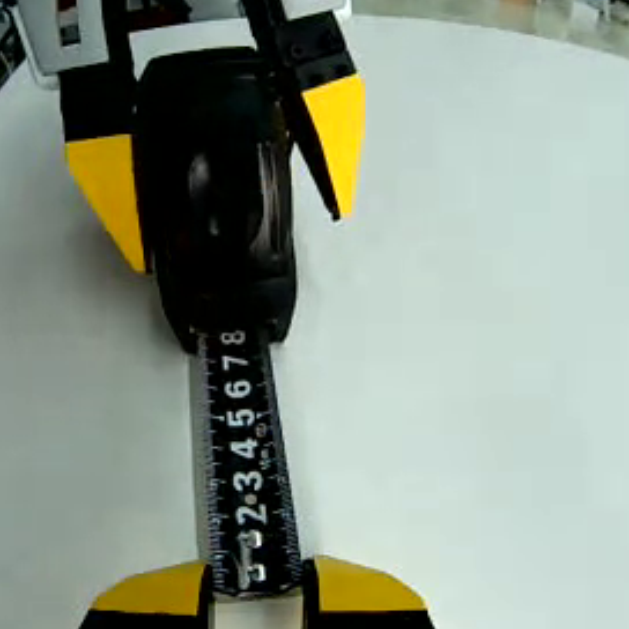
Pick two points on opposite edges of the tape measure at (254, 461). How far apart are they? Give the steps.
Physical size ≈ 2.3 cm
Endpoints: (202, 469), (284, 457)
Size in the image = √((284 − 202)² + (469 − 457)²) = 83 px
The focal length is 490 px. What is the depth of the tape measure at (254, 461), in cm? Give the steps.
Distance = focal length × physical size ÷ size in the image = 490 × 2.3 ÷ 83 = 13.6 cm
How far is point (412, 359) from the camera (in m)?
0.163
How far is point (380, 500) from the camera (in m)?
0.135
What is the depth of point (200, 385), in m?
0.148
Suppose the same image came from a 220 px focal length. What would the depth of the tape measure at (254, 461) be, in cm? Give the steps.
Distance = focal length × physical size ÷ size in the image = 220 × 2.3 ÷ 83 = 6.1 cm
